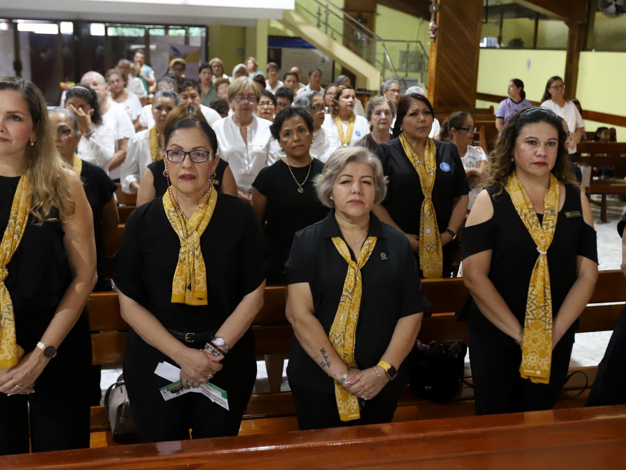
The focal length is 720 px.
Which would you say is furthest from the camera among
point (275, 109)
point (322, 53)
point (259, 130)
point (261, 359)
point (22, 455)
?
point (322, 53)

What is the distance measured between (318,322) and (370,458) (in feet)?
1.77

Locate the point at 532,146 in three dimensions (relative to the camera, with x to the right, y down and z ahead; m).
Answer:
(0.73, -0.29, 2.34)

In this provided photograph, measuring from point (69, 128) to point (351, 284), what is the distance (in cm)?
170

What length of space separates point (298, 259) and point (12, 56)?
57.0 feet

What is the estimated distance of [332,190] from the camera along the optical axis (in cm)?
230

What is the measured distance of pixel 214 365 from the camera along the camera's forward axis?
83.5 inches

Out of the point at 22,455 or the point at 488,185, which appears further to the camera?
the point at 488,185

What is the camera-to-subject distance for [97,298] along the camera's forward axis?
9.02ft

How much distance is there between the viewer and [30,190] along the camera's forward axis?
2091mm

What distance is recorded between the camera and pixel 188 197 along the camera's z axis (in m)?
2.20

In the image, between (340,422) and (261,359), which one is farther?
(261,359)

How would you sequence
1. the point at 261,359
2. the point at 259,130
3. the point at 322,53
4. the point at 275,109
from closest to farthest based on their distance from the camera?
the point at 261,359, the point at 259,130, the point at 275,109, the point at 322,53

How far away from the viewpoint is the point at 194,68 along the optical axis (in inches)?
721

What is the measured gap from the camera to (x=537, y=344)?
2281mm

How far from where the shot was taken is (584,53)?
13.5m

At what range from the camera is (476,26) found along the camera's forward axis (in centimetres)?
1265

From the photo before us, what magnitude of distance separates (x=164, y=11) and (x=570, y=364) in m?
11.7

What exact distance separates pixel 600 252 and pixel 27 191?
546 cm

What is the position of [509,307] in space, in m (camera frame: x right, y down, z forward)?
(0.65, 0.24, 2.37)

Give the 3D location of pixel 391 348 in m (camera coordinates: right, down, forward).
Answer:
(0.24, 0.34, 2.17)

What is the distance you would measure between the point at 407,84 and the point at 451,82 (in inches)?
131

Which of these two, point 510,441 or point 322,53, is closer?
point 510,441
